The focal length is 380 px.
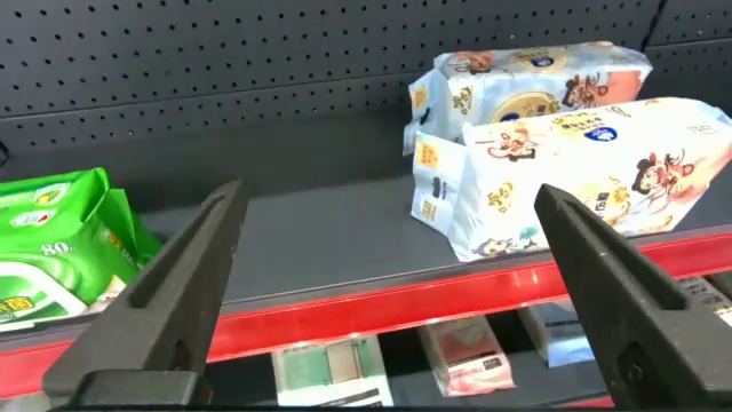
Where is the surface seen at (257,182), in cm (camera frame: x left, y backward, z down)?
(12.0, -42.9, -3.2)

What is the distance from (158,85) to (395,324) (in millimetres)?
411

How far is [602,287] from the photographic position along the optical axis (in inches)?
3.73

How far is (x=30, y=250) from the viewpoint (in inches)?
9.45

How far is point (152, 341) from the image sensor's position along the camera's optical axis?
7.2 centimetres

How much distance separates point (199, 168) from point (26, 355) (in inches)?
9.39

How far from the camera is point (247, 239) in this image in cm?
36.1

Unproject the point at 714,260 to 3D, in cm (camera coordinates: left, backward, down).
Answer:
(-30.5, -32.4, 4.3)

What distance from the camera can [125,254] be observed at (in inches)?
11.09

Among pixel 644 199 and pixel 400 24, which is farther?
pixel 400 24

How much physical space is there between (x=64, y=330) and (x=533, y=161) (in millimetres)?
375

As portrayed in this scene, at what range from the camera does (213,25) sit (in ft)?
1.448

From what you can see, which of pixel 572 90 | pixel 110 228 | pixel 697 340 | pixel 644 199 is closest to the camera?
pixel 697 340

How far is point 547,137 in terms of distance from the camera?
0.285 meters

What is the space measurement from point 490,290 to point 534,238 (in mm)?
57

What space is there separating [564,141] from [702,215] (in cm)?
16.9

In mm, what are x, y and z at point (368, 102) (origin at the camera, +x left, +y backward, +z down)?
(-7, -528, -152)

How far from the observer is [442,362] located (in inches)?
24.90

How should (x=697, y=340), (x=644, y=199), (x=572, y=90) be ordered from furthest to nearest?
(x=572, y=90)
(x=644, y=199)
(x=697, y=340)

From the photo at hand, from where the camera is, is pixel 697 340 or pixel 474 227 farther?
pixel 474 227

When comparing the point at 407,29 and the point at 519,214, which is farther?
the point at 407,29

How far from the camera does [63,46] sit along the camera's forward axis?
432 mm

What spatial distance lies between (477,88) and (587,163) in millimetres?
149
